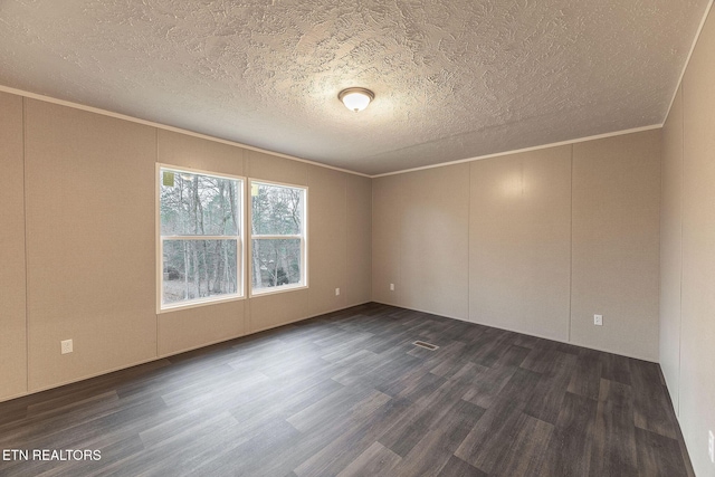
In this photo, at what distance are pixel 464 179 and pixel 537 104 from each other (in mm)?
1964

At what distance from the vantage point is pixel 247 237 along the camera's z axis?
391 cm

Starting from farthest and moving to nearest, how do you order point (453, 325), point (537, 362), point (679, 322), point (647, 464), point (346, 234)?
point (346, 234) → point (453, 325) → point (537, 362) → point (679, 322) → point (647, 464)

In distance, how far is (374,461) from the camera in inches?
69.0

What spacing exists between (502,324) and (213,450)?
3.85 meters

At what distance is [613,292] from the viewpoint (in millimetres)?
3303

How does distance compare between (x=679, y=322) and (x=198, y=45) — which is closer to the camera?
(x=198, y=45)

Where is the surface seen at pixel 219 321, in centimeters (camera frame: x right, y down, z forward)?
(-176, 106, 365)

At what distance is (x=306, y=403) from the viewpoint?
235 centimetres

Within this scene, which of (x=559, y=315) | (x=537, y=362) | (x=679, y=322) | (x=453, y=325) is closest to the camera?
(x=679, y=322)

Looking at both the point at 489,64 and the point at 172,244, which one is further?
the point at 172,244

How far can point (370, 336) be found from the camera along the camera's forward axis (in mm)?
3869

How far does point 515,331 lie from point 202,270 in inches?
169

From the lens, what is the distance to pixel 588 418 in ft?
7.10

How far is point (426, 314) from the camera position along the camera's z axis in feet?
16.2

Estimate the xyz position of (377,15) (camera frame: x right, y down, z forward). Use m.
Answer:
(0.11, -1.20, 1.54)

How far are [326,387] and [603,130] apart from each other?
4050 mm

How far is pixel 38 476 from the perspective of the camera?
1.62m

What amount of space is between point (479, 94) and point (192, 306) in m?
3.77

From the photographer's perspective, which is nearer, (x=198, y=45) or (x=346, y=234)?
(x=198, y=45)

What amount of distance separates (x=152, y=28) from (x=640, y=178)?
15.1 feet

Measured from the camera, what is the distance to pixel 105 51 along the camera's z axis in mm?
1871

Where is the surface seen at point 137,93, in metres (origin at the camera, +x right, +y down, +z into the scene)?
(-1.87, -1.24, 2.44)
